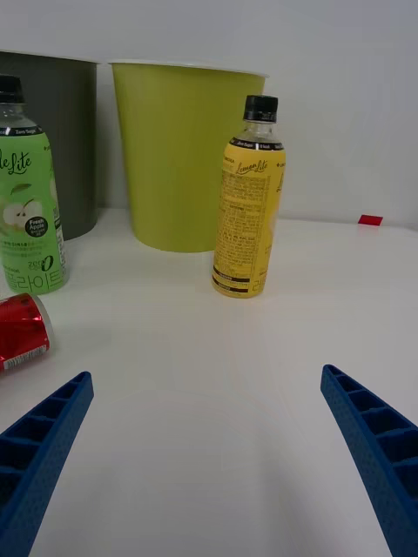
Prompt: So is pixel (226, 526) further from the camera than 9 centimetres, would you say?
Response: Yep.

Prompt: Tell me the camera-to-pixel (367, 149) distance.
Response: Approximately 59 centimetres.

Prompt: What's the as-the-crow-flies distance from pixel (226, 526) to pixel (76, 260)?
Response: Approximately 35 centimetres.

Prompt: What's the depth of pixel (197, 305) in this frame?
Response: Approximately 37 centimetres.

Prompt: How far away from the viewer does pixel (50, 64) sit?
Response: Approximately 36 centimetres.

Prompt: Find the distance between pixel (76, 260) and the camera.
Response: Approximately 44 centimetres.

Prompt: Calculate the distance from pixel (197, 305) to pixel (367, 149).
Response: Approximately 44 centimetres.

